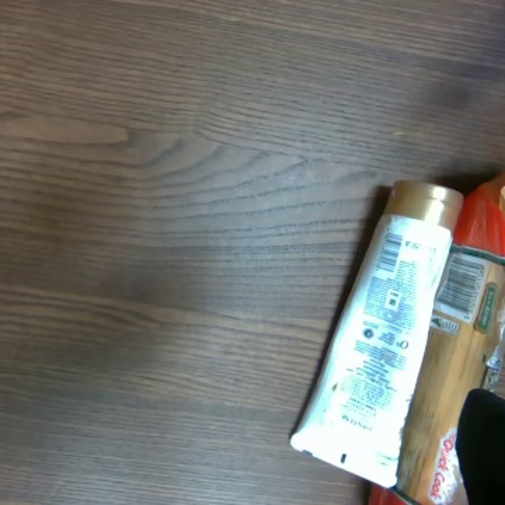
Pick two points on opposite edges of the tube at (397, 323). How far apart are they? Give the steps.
Actual size: about 21.2 cm
Endpoints: (340, 468), (451, 191)
Apparent size = sqrt((451 - 340)^2 + (468 - 191)^2) = 298 px
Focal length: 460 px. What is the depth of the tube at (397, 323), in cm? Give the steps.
Depth = focal length * actual size / apparent size = 460 * 21.2 / 298 = 32.7 cm
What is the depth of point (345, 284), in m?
0.346
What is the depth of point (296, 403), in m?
0.349
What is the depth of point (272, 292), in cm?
34.2
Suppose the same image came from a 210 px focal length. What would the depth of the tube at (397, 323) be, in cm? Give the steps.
Depth = focal length * actual size / apparent size = 210 * 21.2 / 298 = 14.9 cm
